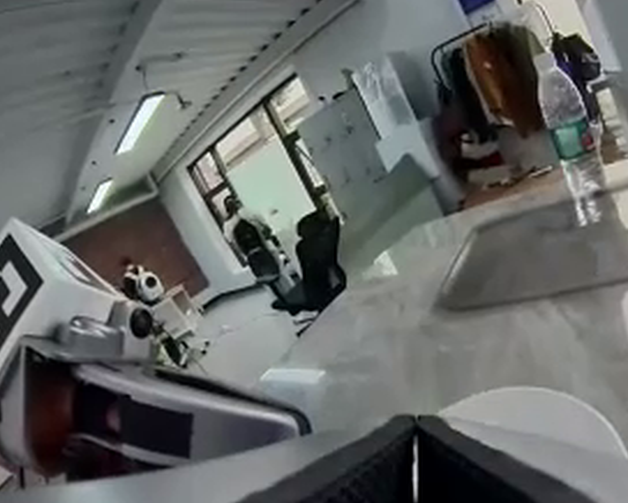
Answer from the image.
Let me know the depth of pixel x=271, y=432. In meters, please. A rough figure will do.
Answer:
0.15
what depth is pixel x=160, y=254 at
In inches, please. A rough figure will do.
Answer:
233
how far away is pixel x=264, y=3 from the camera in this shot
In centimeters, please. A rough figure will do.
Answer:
291
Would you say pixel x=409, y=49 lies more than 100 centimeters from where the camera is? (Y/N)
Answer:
Y
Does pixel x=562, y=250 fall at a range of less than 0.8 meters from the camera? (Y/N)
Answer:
Y
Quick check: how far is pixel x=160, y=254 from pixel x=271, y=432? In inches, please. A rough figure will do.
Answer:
249
